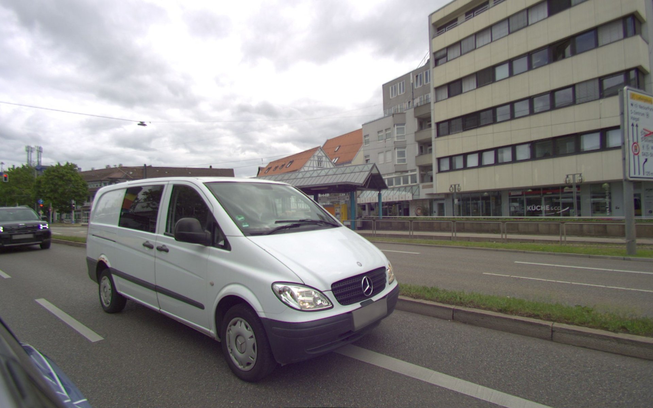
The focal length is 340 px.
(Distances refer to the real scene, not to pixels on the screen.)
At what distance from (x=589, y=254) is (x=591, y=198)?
20.7 meters

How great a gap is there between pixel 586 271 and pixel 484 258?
3.12m

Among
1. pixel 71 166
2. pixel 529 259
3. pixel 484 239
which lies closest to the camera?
pixel 529 259

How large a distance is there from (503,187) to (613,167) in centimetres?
802

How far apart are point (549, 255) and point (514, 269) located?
14.8 feet

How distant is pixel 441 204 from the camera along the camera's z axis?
3926cm

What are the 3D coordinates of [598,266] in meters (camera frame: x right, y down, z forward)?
(7.72, 1.73, 9.47)

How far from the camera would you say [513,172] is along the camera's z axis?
3033 cm

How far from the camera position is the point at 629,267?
371 inches

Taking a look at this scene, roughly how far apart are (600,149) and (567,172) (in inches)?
101

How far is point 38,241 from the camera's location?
12946mm

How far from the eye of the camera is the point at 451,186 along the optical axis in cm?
3552

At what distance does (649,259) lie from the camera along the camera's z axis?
1043 centimetres

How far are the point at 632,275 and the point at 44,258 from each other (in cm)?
1692

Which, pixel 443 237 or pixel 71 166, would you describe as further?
pixel 71 166

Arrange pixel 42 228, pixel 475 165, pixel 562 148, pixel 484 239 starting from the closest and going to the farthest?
pixel 42 228, pixel 484 239, pixel 562 148, pixel 475 165

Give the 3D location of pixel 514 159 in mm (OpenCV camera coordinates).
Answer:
(17403, -3749, 30615)

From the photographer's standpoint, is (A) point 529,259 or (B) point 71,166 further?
(B) point 71,166

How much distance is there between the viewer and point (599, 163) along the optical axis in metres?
25.2

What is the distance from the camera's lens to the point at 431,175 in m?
40.5

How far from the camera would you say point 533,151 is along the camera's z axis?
2933cm

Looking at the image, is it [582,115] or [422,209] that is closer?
[582,115]

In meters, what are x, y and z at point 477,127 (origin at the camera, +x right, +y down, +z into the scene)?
(15.47, -7.26, 33.64)
